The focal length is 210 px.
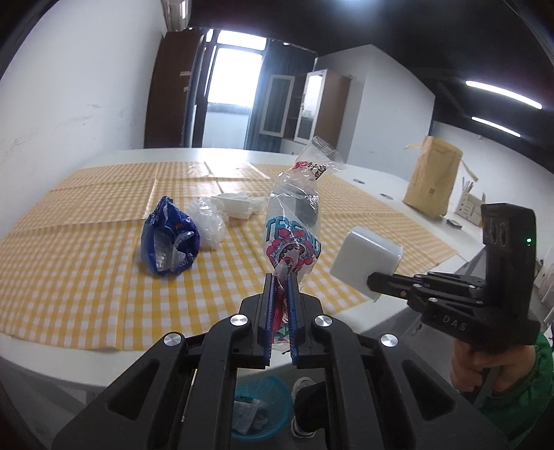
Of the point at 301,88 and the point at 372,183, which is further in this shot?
the point at 301,88

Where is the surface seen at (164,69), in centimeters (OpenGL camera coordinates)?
(-122.8, 172.0, -153.3)

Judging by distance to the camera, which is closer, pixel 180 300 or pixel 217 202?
pixel 180 300

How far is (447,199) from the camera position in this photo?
0.708m

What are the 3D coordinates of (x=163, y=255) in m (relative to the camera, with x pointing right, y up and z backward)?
(-0.150, -0.033, -0.247)

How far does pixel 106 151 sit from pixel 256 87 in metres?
2.703

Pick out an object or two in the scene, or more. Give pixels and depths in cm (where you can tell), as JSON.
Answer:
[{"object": "parcel", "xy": [432, 176], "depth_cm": 68.6}, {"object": "bag", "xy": [211, 225], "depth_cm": 31.5}, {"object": "clear printed snack wrapper", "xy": [294, 221]}]

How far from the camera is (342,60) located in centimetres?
228.2

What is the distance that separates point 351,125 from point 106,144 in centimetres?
258.2

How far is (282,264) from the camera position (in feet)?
0.414

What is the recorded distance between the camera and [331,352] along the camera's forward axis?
0.062 meters

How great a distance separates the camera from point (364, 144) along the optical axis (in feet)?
8.096

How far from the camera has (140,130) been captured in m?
1.646

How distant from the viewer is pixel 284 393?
1.687ft

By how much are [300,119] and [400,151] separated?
1622mm

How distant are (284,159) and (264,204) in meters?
0.780

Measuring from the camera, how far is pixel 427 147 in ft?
2.223

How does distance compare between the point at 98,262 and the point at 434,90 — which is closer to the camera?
the point at 98,262
